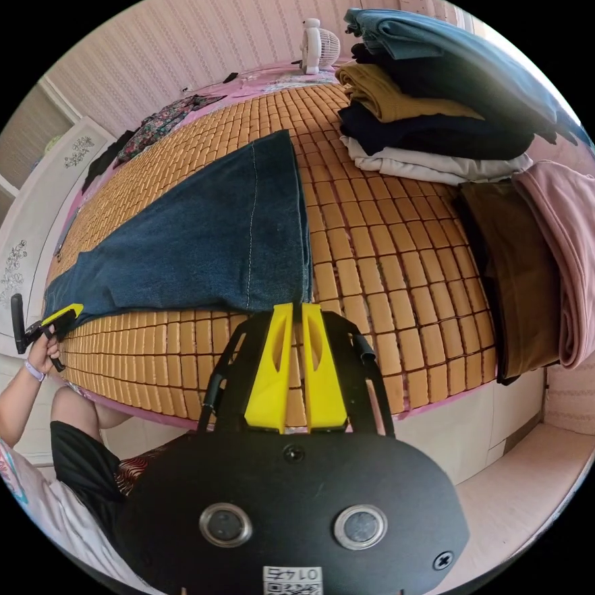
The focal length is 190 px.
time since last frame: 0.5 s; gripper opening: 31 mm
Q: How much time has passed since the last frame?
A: 0.5 s
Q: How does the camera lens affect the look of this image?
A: It gives a round, strongly curved fisheye view with black corners.
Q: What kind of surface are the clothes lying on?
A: A mat of tan rectangular tiles
Q: Quick one: depth of the bamboo mat at (388, 245)? Round it. Tell me briefly.
A: The depth is 19 cm.
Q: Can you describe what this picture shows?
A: A black and yellow gripper is at a pair of dark blue jeans on a tiled mat, with stacks of folded clothes to the right, a small white fan at the back and a person holding another yellow and black tool at the left.
